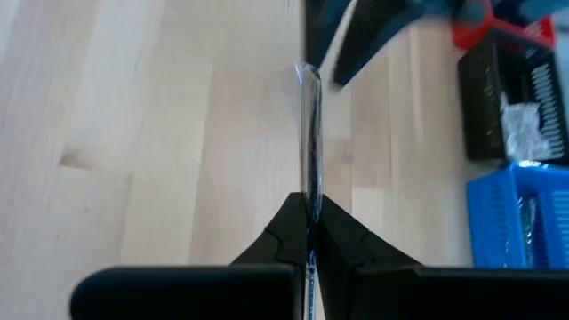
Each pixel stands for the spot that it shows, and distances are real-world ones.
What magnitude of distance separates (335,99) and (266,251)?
245 millimetres

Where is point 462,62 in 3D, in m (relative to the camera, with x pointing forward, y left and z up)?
(0.350, -0.220, 0.117)

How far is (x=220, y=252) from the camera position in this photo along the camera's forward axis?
0.730ft

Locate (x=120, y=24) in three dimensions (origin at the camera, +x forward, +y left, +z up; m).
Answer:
(0.232, 0.131, 0.108)

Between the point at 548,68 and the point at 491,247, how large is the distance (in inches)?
9.29

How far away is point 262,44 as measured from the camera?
0.27 meters

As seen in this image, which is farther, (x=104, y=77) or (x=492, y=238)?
(x=492, y=238)

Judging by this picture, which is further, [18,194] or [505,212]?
[505,212]

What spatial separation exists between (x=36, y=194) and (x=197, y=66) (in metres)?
0.15

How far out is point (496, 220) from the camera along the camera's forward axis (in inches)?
11.16

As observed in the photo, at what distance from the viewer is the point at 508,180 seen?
273 mm

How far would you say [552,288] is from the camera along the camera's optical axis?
3.4 centimetres

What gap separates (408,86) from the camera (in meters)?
0.33

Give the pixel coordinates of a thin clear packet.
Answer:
[310, 125]

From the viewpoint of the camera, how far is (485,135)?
12.13 inches

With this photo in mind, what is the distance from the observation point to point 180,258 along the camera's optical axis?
0.696ft

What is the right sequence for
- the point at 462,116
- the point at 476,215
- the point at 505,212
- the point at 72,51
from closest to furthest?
1. the point at 72,51
2. the point at 505,212
3. the point at 476,215
4. the point at 462,116

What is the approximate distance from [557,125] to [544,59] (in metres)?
0.09
